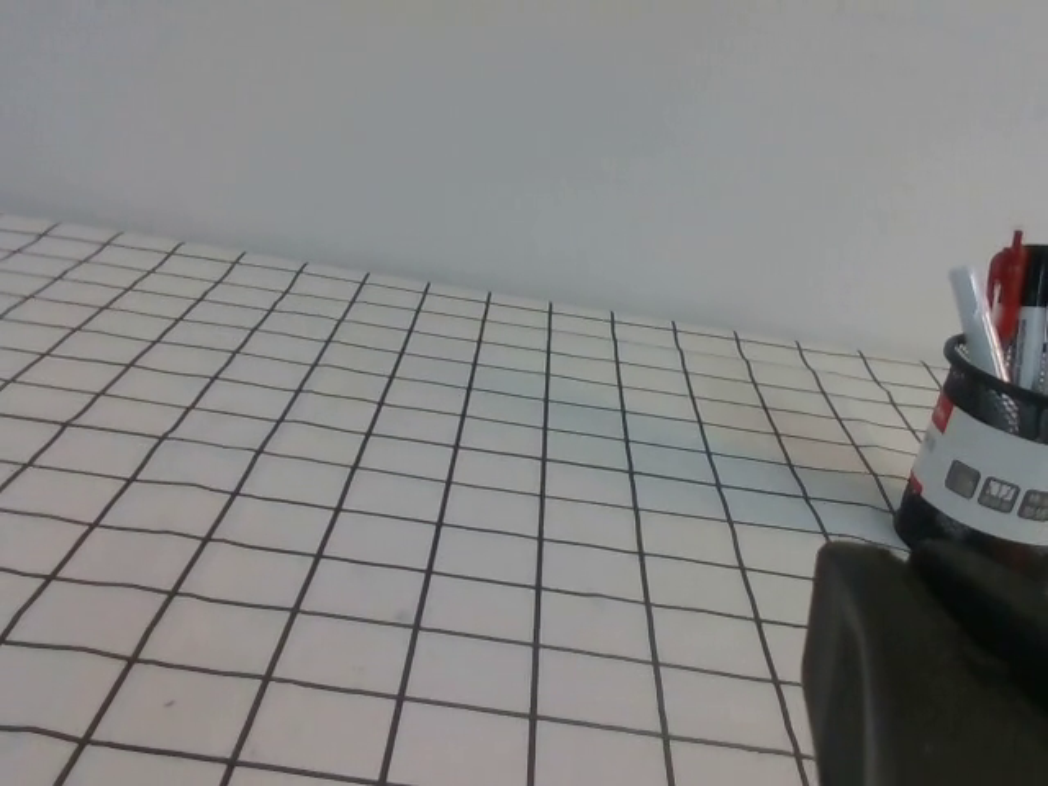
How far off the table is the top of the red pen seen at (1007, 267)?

It reaches 14.8 centimetres.

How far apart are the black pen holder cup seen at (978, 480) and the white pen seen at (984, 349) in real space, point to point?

My estimate is 6.6 centimetres.

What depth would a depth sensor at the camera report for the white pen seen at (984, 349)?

49.4 centimetres or so.

